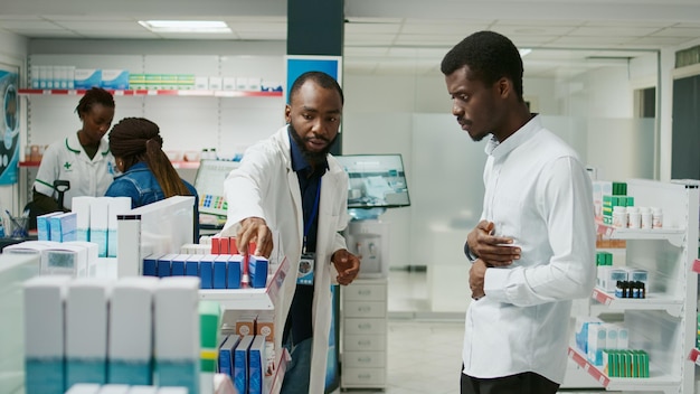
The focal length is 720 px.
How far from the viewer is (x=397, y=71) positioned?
7.57 metres

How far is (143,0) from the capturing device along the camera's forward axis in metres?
5.71

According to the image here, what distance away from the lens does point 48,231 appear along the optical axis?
6.73ft

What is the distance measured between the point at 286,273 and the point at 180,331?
1.19 m

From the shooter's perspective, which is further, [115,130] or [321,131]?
[115,130]

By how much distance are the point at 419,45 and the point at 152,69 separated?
2.79 meters

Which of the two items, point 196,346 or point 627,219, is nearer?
point 196,346

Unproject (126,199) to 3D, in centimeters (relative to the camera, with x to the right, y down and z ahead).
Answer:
(-66, 1, 213)

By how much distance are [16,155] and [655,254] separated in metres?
6.06

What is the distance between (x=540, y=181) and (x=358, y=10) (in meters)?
3.99

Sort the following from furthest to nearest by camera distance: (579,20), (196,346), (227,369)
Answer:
1. (579,20)
2. (227,369)
3. (196,346)

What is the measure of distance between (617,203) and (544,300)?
2.51 m

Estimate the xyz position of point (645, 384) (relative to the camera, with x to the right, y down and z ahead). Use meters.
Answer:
(1.63, 1.04, 3.96)

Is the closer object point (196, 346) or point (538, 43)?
point (196, 346)

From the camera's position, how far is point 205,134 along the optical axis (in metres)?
7.62

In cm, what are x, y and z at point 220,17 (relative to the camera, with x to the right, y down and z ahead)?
(-105, -145, 580)

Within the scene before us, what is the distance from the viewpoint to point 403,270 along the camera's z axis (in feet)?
24.6

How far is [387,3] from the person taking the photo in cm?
557

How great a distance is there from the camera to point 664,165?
23.9 feet

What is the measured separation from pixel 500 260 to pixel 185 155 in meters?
5.82

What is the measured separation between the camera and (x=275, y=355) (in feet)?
7.00

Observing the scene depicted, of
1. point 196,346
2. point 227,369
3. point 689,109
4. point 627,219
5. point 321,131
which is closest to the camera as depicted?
point 196,346

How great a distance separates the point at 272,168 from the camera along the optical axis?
8.16 ft
